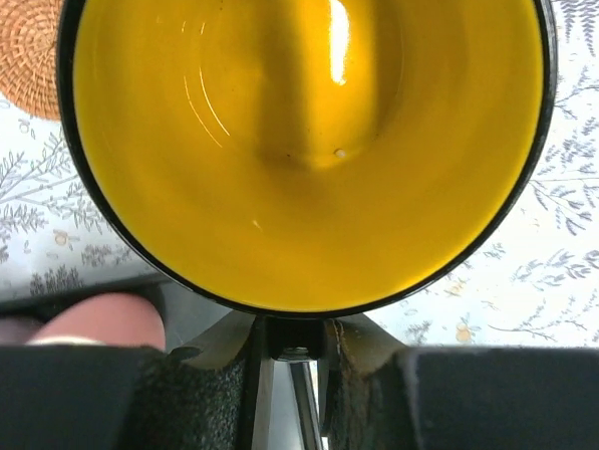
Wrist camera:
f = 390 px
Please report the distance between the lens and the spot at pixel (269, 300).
Estimated at 9.4 cm.

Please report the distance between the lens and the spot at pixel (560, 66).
Estimated at 32.9 cm.

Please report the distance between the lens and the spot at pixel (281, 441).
Estimated at 34.9 cm.

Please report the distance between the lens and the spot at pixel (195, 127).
Estimated at 12.0 cm.

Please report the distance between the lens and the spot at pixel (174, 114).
Estimated at 10.9 cm.

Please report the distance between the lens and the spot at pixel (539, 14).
Estimated at 6.9 cm.

